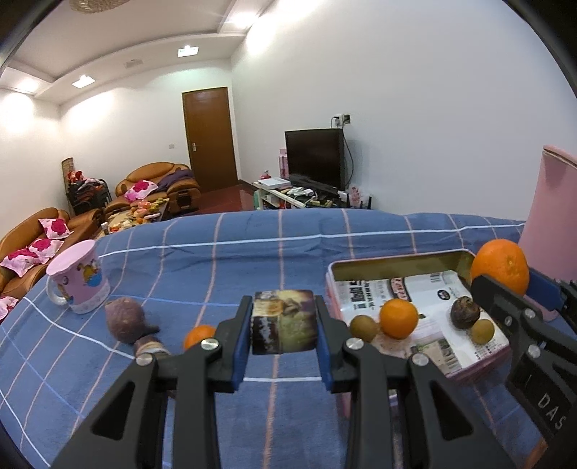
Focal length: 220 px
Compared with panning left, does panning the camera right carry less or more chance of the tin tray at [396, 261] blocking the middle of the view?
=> more
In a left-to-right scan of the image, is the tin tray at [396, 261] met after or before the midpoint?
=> after
